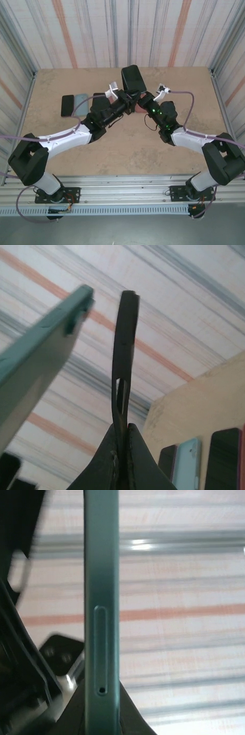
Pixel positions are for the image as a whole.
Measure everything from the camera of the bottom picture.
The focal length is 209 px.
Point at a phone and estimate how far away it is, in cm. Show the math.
Location: (101, 596)
Edges: (84, 617), (118, 617)
Size in pixels = 118 - 84 = 34 px
True size ≈ 1.0 cm
Depth = focal length * true size / size in pixels = 209 * 1.0 / 34 = 6.1 cm
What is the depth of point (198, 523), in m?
0.672
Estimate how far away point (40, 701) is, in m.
0.112
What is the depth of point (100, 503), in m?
0.062
